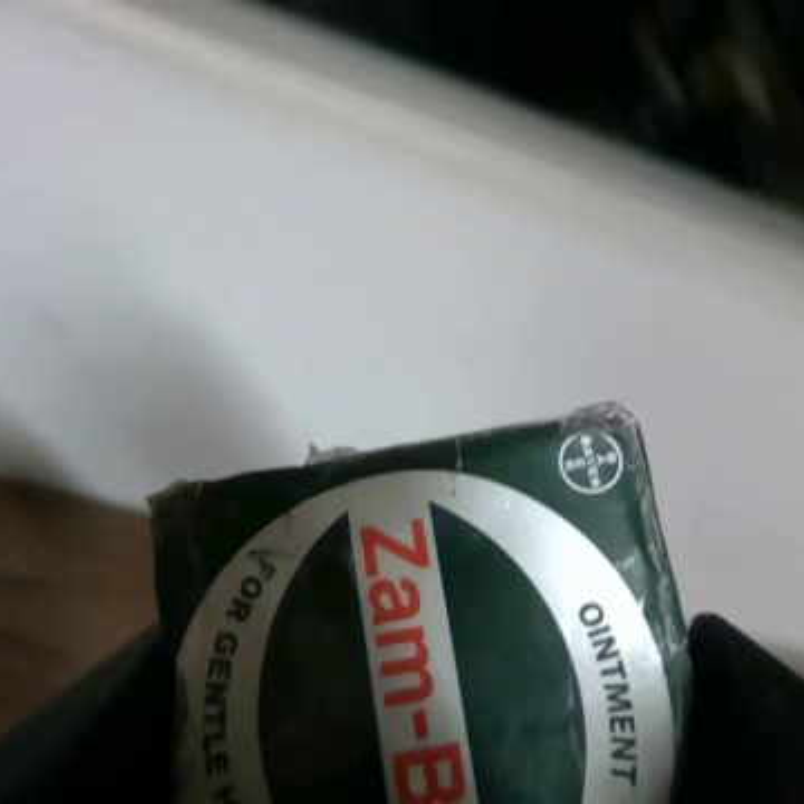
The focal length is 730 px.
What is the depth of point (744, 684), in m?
0.073
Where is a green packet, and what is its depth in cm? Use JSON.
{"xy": [416, 592], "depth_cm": 7.8}
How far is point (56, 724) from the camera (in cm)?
6.8
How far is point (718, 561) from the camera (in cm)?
60.8
